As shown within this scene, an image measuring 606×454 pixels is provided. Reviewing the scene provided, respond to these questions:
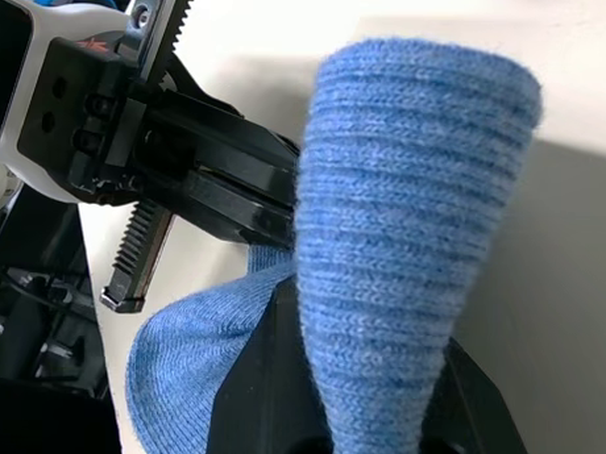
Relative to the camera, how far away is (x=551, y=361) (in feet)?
0.294

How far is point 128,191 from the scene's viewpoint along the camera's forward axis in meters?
0.155

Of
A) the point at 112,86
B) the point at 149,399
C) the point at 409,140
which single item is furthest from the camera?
the point at 112,86

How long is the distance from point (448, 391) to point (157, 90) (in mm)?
115

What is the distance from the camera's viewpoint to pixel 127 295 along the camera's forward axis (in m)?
0.173

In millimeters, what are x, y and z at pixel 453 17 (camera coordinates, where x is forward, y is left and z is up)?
(141, -41, 58)

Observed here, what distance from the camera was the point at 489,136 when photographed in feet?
0.179

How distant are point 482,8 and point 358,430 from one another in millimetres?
118

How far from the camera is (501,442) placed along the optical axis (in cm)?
6.3

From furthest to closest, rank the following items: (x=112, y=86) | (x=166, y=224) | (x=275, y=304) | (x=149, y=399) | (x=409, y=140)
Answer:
(x=166, y=224), (x=112, y=86), (x=149, y=399), (x=275, y=304), (x=409, y=140)

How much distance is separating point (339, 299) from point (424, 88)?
2.4 cm

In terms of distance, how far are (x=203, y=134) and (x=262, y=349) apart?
0.077 meters

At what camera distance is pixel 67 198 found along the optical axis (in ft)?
0.516

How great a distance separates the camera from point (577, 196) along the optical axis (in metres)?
0.097

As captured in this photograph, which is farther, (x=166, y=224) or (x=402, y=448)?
(x=166, y=224)

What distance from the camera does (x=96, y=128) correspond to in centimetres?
14.0

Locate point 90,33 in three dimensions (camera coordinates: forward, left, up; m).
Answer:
(0.148, 0.062, 0.057)

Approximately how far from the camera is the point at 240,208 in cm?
12.8

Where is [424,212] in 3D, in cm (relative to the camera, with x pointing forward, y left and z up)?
(5.4, -1.3, 0.1)

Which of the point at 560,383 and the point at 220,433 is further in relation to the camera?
the point at 560,383

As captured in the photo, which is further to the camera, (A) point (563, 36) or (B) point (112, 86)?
(B) point (112, 86)

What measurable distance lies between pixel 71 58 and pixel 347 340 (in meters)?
0.117
